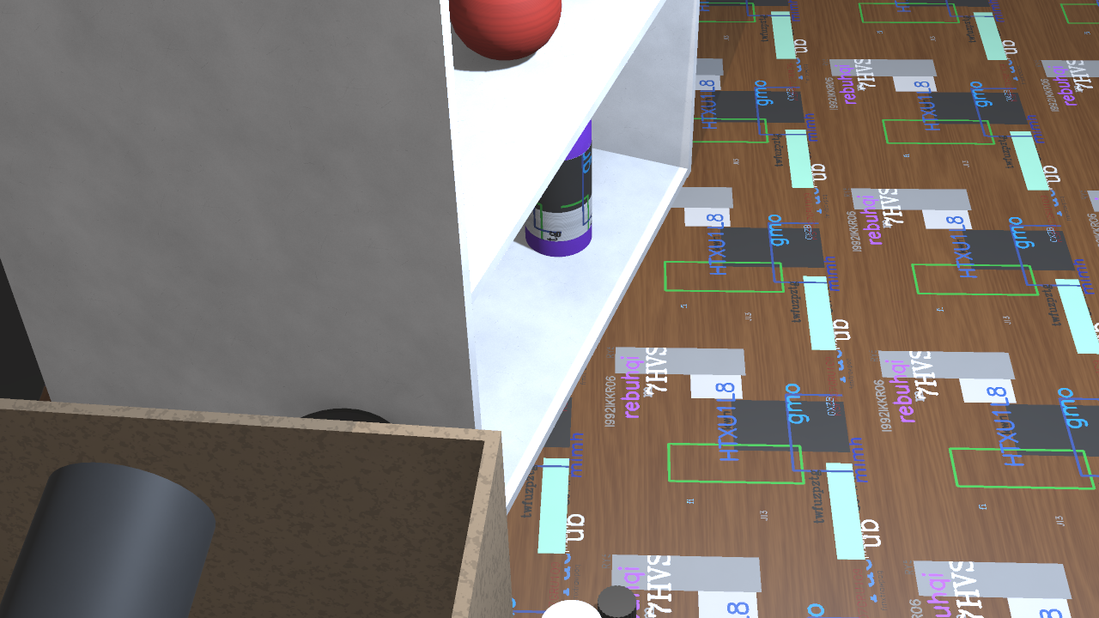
Question: Is pixel (205,569) nearer the camera than pixel (537,76), or is it the reverse? Format: JSON
Answer: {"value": "pixel (205,569)"}

Question: Is the cap at (616,602) nearer the camera than pixel (775,396), or is it the reverse? Format: JSON
Answer: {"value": "cap at (616,602)"}

Question: Is pixel (674,62) nearer the camera than pixel (437,39), or is it the reverse? Format: JSON
Answer: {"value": "pixel (437,39)"}

Question: Is pixel (277,572) nearer the camera than pixel (853,221), or is it the reverse? Format: JSON
Answer: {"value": "pixel (277,572)"}

